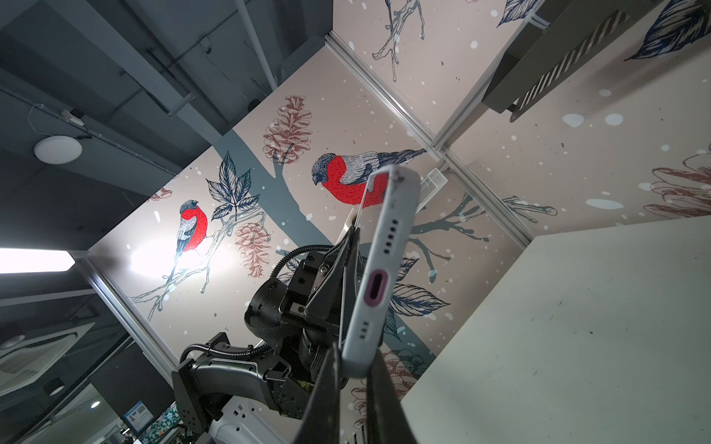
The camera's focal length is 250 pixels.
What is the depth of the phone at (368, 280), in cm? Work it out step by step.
Actual span ≈ 6.7 cm
Opposite edges: (344, 375), (399, 165)
Apparent span = sqrt((399 - 344)^2 + (375 - 165)^2) = 217 px
Depth = focal length * actual span / apparent span = 250 * 6.7 / 217 = 7.7 cm
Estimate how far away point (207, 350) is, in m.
0.42
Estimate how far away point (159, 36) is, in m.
2.26
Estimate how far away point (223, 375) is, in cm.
36.8
